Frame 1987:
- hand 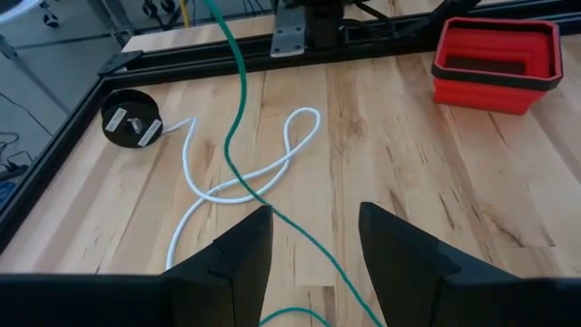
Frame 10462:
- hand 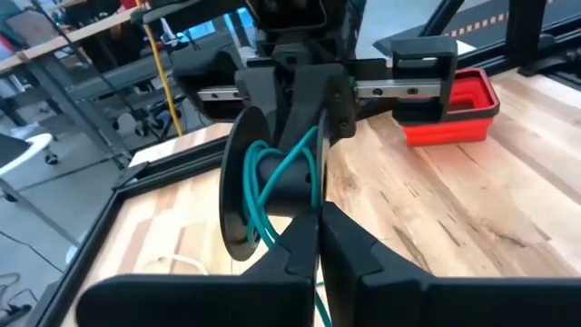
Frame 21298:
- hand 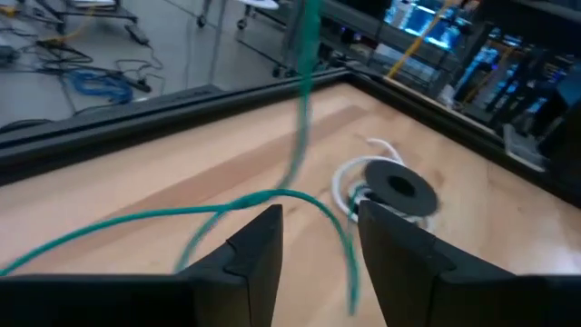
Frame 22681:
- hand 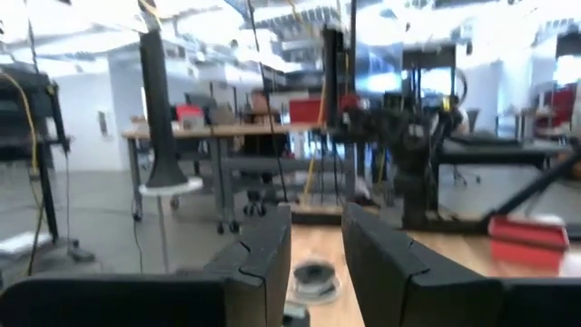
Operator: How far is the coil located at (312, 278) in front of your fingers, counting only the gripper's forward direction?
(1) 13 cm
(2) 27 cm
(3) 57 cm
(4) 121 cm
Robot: (2)
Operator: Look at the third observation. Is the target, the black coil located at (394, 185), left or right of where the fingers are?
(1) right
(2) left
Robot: (1)
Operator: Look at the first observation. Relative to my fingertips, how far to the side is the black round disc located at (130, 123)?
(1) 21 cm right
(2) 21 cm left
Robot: (2)
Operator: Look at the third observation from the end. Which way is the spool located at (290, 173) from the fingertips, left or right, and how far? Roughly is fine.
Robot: 1 cm left
